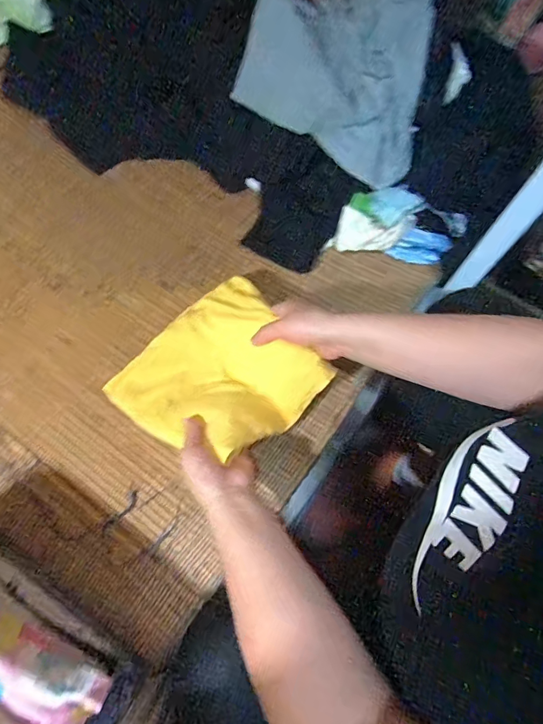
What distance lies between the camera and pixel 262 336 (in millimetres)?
489

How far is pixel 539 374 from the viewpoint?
349mm

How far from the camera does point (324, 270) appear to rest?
599mm

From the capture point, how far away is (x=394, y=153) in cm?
51.6

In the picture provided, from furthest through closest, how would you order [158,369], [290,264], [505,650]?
[290,264], [158,369], [505,650]

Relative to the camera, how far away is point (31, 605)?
15.56 inches

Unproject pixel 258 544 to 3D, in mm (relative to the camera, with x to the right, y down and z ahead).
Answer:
(-11, 152, 355)

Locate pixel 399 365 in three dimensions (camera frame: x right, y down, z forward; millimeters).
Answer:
(125, 3, 418)

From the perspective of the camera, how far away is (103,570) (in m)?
0.459

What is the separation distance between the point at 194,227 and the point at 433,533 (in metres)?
0.527

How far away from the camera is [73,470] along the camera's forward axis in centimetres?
51.4

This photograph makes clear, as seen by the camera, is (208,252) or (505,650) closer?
(505,650)

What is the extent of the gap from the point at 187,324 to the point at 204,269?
0.106 m

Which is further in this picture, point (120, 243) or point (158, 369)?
point (120, 243)

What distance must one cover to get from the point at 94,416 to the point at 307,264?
1.160ft

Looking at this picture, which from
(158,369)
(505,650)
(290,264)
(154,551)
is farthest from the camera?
(290,264)

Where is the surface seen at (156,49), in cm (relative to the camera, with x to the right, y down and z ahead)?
(-17.1, -46.2, 63.2)

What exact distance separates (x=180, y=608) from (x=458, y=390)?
13.92 inches

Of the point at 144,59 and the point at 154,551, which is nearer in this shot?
the point at 154,551

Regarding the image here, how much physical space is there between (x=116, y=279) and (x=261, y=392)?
0.908 ft

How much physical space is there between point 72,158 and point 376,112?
0.460m

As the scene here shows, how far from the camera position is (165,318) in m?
0.589

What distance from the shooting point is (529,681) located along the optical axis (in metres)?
0.257
